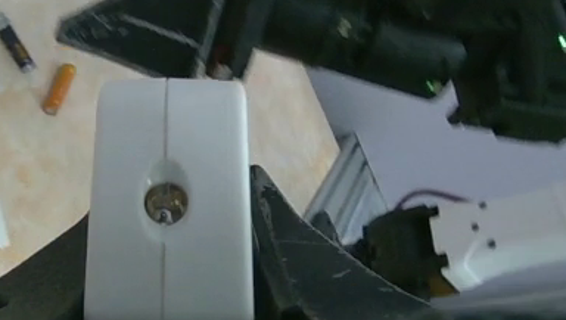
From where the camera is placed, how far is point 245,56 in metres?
0.324

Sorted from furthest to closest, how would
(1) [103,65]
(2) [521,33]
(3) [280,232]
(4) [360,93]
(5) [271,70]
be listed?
(4) [360,93] → (5) [271,70] → (1) [103,65] → (2) [521,33] → (3) [280,232]

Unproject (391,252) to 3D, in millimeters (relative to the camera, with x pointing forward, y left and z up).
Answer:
(615, -96, -84)

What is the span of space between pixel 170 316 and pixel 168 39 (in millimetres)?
260

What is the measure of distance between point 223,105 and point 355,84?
33.26 inches

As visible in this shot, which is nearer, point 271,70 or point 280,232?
point 280,232

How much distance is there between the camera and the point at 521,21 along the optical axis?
1.083ft

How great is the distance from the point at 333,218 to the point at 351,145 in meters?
0.163

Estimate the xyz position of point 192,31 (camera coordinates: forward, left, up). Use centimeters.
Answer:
(32.0, 4.7, 6.6)

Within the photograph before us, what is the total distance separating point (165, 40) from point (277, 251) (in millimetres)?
246

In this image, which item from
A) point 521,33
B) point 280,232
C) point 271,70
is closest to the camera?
point 280,232

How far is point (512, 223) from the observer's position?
56.9cm

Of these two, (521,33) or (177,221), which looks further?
(521,33)

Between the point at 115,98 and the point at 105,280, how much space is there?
0.93 inches

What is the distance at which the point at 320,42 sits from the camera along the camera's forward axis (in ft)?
1.091

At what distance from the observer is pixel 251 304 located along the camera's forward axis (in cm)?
7.8

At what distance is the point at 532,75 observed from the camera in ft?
1.118

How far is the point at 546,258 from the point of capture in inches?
22.20

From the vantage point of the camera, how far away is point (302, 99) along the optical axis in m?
0.820

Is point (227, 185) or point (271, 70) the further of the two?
point (271, 70)

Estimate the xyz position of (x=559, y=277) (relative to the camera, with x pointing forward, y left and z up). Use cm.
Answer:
(90.1, -35.4, -15.0)

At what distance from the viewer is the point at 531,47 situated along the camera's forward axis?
339mm
